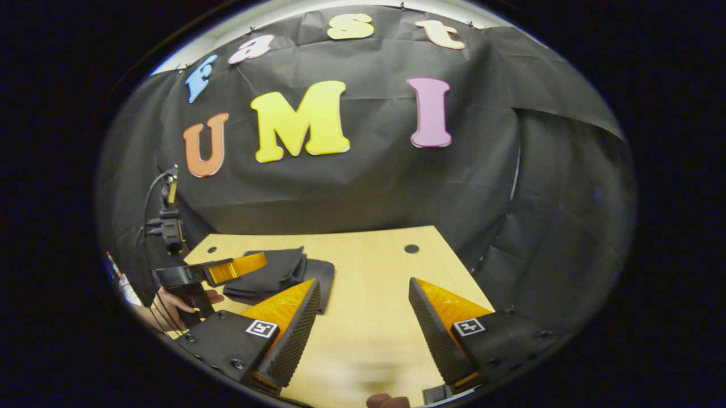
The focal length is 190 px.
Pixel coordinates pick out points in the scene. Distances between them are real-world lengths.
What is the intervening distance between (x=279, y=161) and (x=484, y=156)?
0.80 meters

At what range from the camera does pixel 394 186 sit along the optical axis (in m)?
0.66

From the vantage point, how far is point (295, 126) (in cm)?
53.2

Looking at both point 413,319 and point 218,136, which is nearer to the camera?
point 413,319

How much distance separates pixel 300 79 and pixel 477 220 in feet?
3.22

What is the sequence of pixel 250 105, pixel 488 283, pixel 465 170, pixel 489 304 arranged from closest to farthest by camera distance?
pixel 489 304, pixel 250 105, pixel 465 170, pixel 488 283

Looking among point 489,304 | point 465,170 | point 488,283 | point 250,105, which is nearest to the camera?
point 489,304

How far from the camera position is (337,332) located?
312 mm

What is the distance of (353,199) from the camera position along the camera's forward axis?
0.66 metres

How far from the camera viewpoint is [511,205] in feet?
2.20

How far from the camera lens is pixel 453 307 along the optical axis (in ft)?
0.29

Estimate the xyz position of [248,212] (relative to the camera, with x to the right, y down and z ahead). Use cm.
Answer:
(-49.2, 1.6, 66.0)

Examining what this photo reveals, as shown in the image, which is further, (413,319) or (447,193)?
(447,193)

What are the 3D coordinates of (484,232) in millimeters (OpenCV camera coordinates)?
(587, 129, 752)

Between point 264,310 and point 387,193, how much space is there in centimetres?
61.7

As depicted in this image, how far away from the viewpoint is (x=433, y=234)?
26.98 inches

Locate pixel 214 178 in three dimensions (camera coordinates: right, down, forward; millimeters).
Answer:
(-650, -151, 578)

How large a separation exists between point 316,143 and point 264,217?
1.329 feet

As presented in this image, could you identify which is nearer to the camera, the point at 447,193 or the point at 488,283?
the point at 447,193

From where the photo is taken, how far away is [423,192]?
0.68 metres

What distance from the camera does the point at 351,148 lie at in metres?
0.57

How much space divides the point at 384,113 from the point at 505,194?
66.8cm

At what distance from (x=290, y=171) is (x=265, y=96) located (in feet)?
1.18
